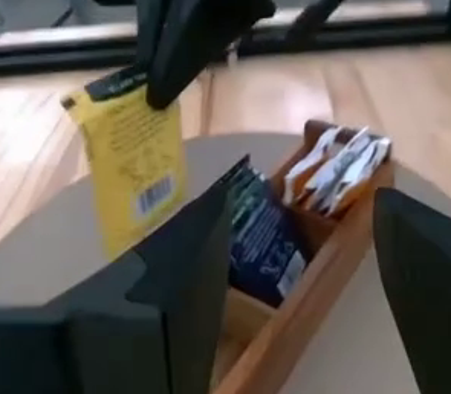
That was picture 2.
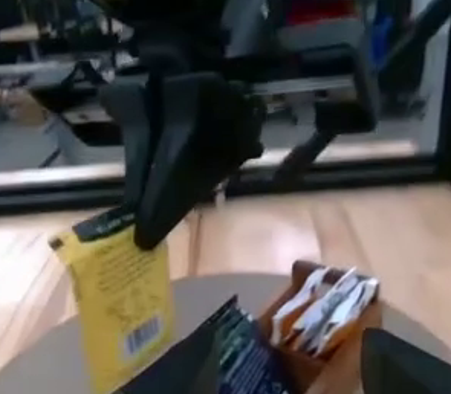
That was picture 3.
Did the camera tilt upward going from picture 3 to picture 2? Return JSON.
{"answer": "no"}
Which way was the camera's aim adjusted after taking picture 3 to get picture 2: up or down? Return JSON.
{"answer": "down"}
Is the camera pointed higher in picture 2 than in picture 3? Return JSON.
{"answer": "no"}
